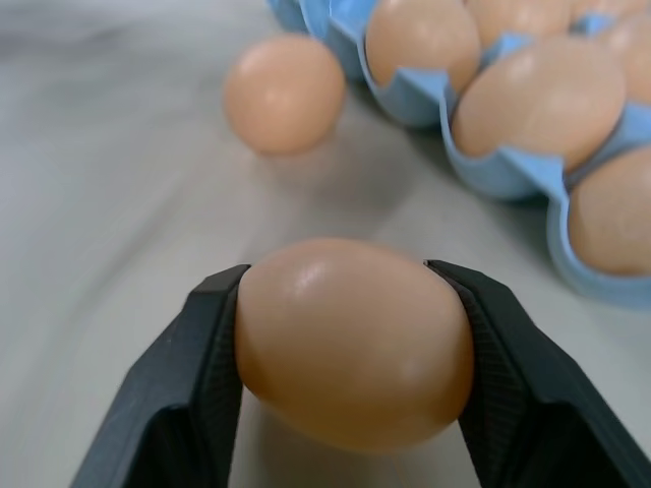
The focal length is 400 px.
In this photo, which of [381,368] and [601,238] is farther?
[601,238]

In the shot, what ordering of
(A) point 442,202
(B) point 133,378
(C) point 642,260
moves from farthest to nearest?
(A) point 442,202 > (C) point 642,260 > (B) point 133,378

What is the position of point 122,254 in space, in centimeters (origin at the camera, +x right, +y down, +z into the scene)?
(-6.4, 0.4, 13.1)

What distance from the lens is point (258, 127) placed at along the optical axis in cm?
14.1

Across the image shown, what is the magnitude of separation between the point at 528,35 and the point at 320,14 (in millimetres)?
88

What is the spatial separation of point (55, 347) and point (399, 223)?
0.110 m

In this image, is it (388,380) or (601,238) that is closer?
(388,380)

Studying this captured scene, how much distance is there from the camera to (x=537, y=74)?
4.75 inches

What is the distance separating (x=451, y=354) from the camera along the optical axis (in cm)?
7.0

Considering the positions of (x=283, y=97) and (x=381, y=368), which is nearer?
(x=381, y=368)

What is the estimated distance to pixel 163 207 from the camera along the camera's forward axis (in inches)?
5.70

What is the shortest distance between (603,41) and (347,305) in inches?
5.83

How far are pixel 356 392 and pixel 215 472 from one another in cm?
2.6

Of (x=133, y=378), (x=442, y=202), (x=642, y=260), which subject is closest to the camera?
(x=133, y=378)

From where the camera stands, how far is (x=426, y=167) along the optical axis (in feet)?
0.518

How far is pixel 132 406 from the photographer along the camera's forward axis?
6.0 centimetres

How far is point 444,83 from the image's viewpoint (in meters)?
0.143

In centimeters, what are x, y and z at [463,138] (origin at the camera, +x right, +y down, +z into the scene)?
(5.0, -3.6, 13.8)

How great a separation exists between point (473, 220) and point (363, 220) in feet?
0.125

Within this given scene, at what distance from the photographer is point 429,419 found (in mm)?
69

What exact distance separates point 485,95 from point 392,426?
0.108 metres

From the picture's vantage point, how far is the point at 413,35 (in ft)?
0.475

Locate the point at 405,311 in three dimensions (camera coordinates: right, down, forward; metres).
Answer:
(0.015, 0.012, 0.071)
